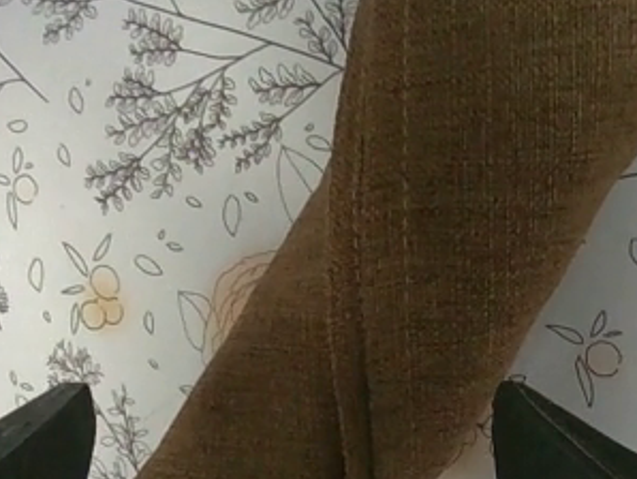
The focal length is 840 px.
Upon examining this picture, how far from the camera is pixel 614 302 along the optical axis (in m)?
0.181

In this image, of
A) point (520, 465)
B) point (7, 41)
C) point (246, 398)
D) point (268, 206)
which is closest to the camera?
point (520, 465)

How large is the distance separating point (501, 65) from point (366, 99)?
0.025 meters

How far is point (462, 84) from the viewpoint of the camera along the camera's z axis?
0.152 m

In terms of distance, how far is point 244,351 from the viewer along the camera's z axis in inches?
7.15

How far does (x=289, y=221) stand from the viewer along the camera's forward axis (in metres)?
0.208

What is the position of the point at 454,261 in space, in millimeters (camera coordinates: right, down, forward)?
(24, 4, 152)

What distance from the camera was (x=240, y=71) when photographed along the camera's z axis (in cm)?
21.3

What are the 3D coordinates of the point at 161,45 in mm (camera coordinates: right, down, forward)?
(-41, -50, 221)

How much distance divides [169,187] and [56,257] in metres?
0.041

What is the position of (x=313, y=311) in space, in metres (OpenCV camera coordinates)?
(-0.001, 0.015, 0.173)

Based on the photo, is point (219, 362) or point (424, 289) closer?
point (424, 289)

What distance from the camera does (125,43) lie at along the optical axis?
0.225m

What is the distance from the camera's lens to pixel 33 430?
0.116 m

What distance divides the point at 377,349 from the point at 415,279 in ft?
0.051

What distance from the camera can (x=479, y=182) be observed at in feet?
0.493

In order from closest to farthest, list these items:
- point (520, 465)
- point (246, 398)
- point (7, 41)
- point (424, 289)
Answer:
point (520, 465), point (424, 289), point (246, 398), point (7, 41)

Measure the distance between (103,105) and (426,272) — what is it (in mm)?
115

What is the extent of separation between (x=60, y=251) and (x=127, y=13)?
2.61 inches

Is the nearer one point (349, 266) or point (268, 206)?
point (349, 266)

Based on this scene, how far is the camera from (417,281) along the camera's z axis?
0.504 ft

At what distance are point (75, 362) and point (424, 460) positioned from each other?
0.361 feet

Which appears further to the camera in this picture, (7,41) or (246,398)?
(7,41)
